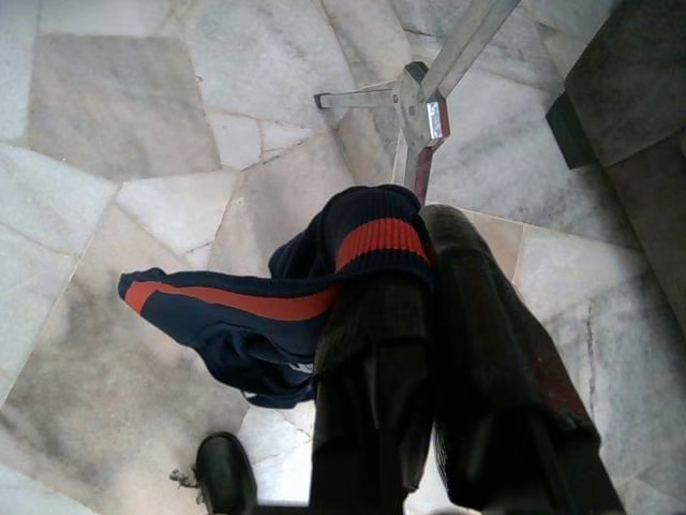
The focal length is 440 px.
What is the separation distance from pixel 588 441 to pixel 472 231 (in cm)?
3.6

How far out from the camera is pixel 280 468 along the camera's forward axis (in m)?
0.626

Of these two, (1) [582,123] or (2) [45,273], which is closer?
(2) [45,273]

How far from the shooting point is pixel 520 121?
0.832 m

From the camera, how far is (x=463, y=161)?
31.08 inches

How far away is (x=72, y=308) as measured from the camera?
62.1 cm

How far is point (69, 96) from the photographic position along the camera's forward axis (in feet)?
2.241

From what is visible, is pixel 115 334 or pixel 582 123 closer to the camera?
pixel 115 334

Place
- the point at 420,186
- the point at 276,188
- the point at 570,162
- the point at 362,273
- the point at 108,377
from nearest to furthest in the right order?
the point at 362,273 < the point at 420,186 < the point at 108,377 < the point at 276,188 < the point at 570,162

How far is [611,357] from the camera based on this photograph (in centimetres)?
77.3

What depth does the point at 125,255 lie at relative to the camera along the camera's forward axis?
64.8 cm

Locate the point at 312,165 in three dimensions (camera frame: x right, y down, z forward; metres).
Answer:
(-0.053, -0.142, 0.731)

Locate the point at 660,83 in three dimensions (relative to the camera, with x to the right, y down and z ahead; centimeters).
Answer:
(43.5, -22.9, 59.6)

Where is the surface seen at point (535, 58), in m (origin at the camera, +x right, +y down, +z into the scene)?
(0.384, -0.385, 0.870)

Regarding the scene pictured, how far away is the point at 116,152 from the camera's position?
0.678 meters

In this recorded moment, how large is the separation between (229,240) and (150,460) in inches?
12.96

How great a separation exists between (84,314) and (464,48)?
0.600 m

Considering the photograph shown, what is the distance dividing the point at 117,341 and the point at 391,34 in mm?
705

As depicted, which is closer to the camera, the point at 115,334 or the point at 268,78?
the point at 115,334

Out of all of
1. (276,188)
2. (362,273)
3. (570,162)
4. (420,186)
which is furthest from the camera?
(570,162)

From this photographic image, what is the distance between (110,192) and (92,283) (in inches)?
5.56

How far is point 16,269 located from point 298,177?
17.04 inches

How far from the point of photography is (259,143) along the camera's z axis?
2.372 ft
